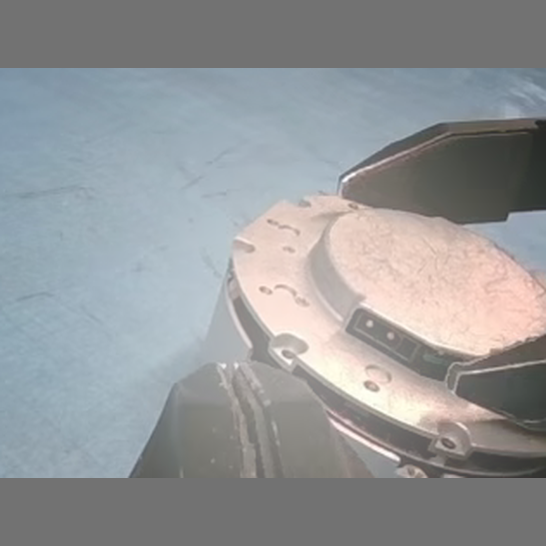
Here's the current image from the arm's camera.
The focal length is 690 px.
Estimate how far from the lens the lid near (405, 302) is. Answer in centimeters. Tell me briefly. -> About 14.7 cm from the camera.
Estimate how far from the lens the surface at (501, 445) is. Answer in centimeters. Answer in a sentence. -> The camera is 13.2 cm from the surface at (501, 445).
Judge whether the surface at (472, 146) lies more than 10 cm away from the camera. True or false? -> True.
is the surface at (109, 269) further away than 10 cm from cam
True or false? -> True.
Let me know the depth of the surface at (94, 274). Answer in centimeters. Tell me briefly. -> About 20.4 cm from the camera.
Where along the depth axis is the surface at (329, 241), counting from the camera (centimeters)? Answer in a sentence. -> Its depth is about 16.0 cm.
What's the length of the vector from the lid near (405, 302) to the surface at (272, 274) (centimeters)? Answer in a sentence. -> They're about 3.0 cm apart.
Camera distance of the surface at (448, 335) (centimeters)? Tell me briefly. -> About 14.1 cm.
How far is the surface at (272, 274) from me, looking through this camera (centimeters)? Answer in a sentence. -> I'd estimate 15.7 cm.
